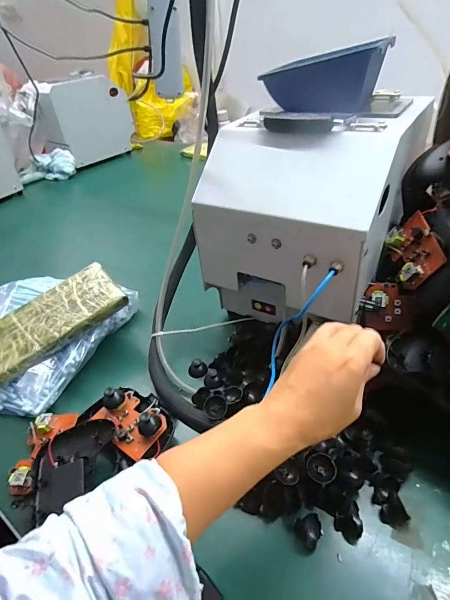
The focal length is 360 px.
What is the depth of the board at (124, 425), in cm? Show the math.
Edges: (106, 395), (160, 449)
True size ≈ 8.8 cm
Size in pixels = √((160 - 106)² + (449 - 395)²) = 76 px
Distance from the camera = focal length × true size / size in pixels = 360 × 8.8 / 76 = 41.7 cm
